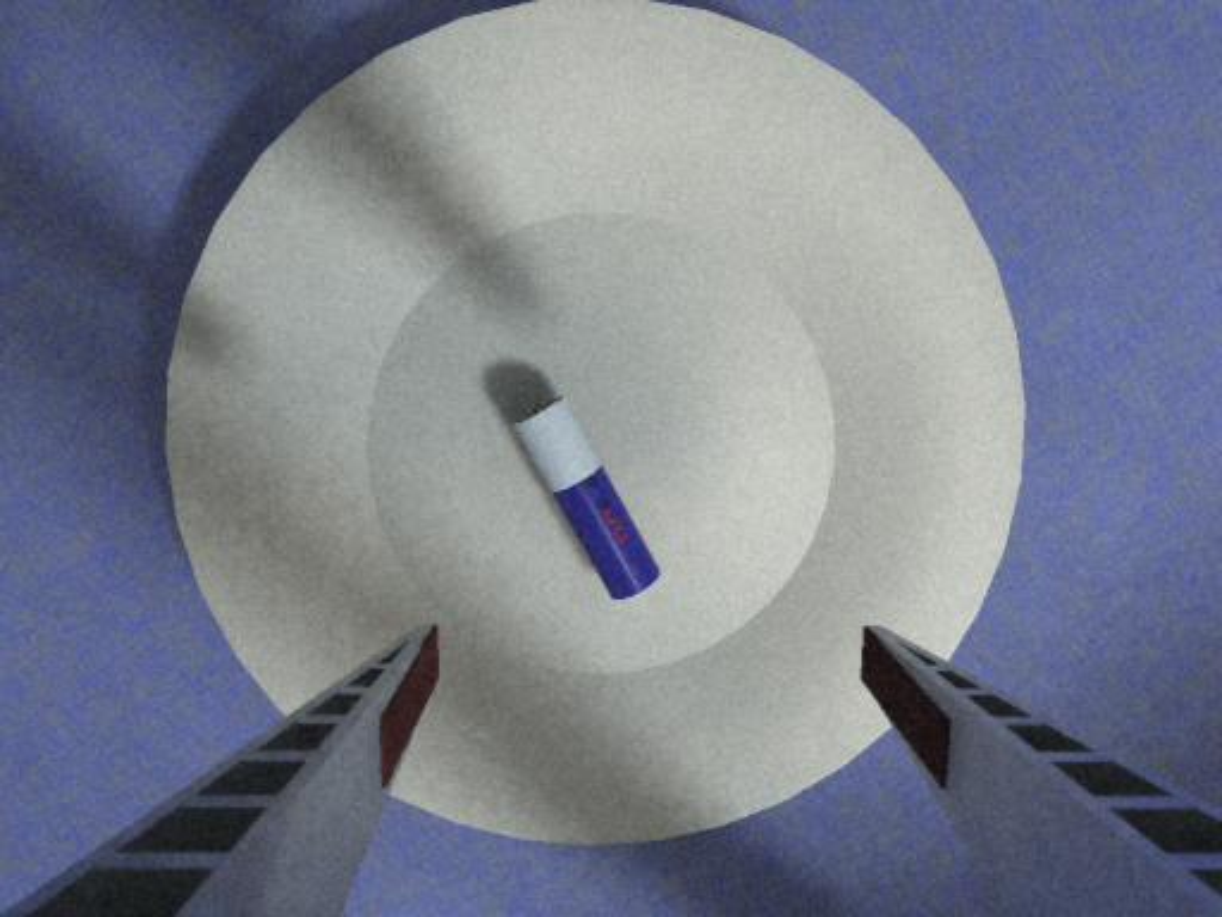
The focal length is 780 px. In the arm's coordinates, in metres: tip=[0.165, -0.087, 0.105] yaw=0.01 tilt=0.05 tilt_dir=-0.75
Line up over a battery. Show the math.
Battery: at (588, 497)
Going straight down, the gripper lands at: (627, 544)
Gap right in the picture ≈ -0.012 m
Gap up in the picture ≈ 0.015 m
Picture right, in the arm's axes = (cos(yaw), sin(yaw)) = (cos(0.01), sin(0.01)) = (1.000, 0.010)
Picture up, in the arm's axes = (-sin(yaw), cos(yaw)) = (-0.010, 1.000)
Move = gap right × picture right + gap up × picture up = -0.012 × (1.000, 0.010) + 0.015 × (-0.010, 1.000) = (-0.012, 0.015) m
New position = tip + move = (0.165, -0.087) + (-0.012, 0.015) = (0.153, -0.072) m
Distance to move = √((-0.012)² + 0.015²) = 0.019 m
Lined up already (within 0.02 m)? 0.019 < 0.02, so yes
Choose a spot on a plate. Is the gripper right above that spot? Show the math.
Plate: at (688, 349)
Going straight down, the gripper lands at: (627, 544)
Gap right in the picture ≈ 0.020 m
Gap up in the picture ≈ 0.059 m
Picture right, in the arm's axes = (cos(yaw), sin(yaw)) = (cos(0.01), sin(0.01)) = (1.000, 0.010)
Picture up, in the arm's axes = (-sin(yaw), cos(yaw)) = (-0.010, 1.000)
Move = gap right × picture right + gap up × picture up = 0.020 × (1.000, 0.010) + 0.059 × (-0.010, 1.000) = (0.019, 0.059) m
New position = tip + move = (0.165, -0.087) + (0.019, 0.059) = (0.184, -0.028) m
Distance to move = √(0.019² + 0.059²) = 0.062 m
Lined up (within 0.02 m)? 0.062 ≥ 0.02, so no
